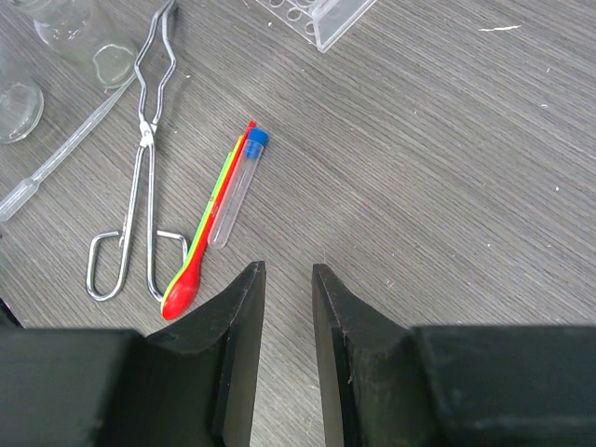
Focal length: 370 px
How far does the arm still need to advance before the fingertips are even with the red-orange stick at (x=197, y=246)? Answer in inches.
I'd say 2.5in.
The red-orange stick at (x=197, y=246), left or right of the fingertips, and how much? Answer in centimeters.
That's 6.1cm to the left.
